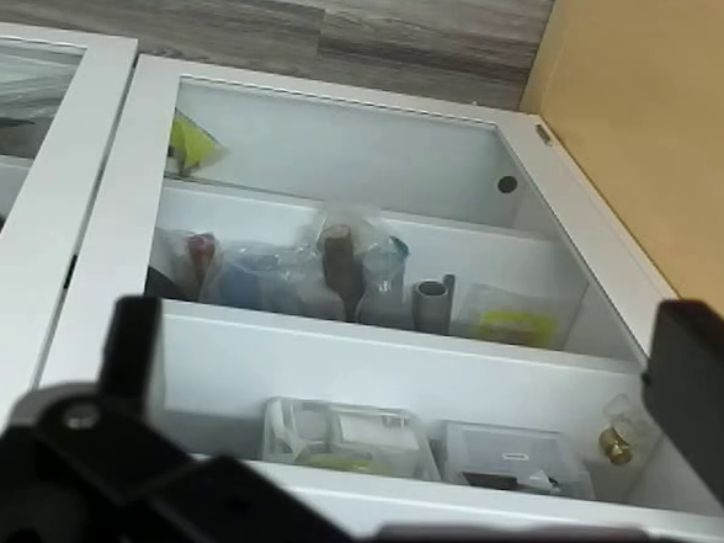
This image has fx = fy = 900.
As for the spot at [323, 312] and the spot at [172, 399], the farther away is the spot at [323, 312].
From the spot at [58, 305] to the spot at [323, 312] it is 37.7 centimeters.
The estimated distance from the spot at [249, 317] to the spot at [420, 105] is 62.8 centimeters.
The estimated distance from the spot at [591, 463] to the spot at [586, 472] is 1.0 centimeters.
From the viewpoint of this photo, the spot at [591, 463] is 98.6 centimeters away.
